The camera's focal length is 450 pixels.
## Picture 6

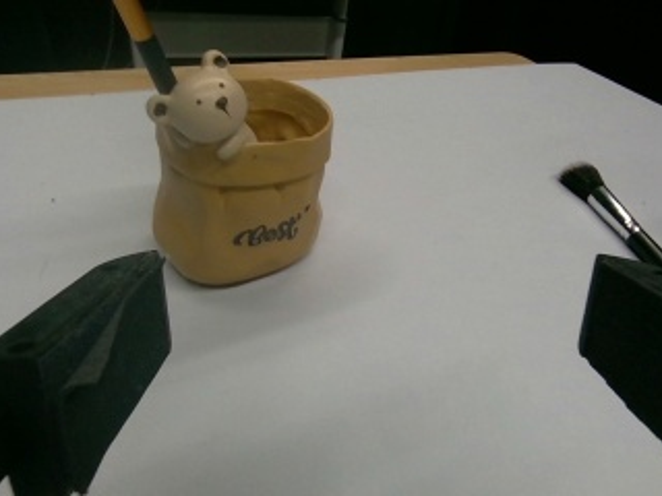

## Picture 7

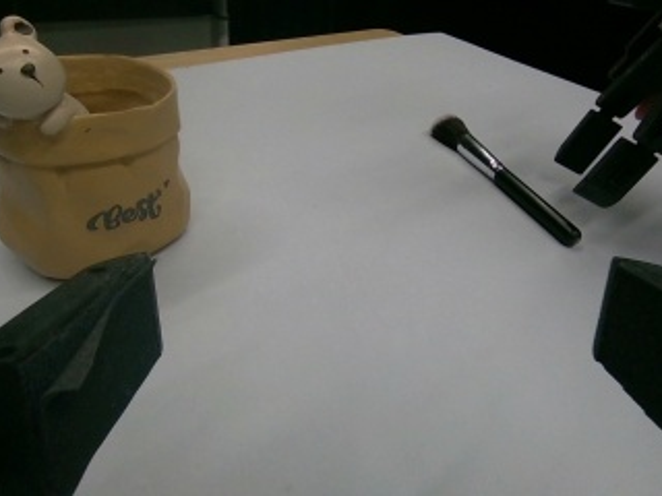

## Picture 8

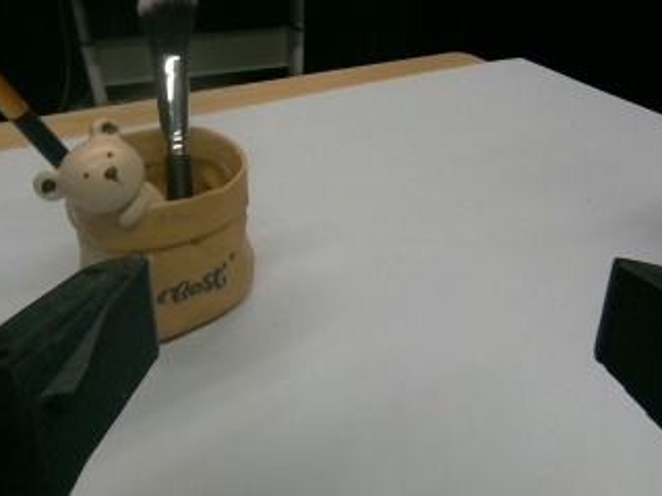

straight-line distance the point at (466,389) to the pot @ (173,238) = 149 millimeters.
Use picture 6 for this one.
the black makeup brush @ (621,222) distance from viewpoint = 300 millimeters.
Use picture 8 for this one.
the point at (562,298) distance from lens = 262 millimeters.
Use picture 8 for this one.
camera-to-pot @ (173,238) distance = 181 millimeters.
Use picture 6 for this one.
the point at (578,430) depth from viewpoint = 190 millimeters.
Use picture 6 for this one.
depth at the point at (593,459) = 181 millimeters.
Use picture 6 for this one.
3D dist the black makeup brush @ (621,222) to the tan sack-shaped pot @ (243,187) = 259 millimeters.
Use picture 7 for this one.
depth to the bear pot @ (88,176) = 176 millimeters.
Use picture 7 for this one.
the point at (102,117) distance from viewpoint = 168 millimeters.
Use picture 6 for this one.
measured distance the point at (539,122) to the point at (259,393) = 388 millimeters.
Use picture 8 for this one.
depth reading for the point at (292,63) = 1786 millimeters.
